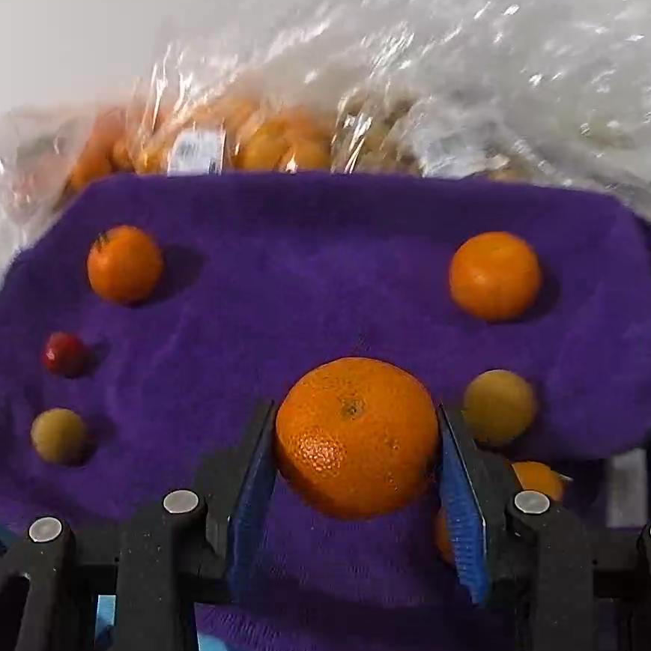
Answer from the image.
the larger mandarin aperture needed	3.7 cm
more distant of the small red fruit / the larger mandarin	the small red fruit
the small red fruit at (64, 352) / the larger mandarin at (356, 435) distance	17.6 cm
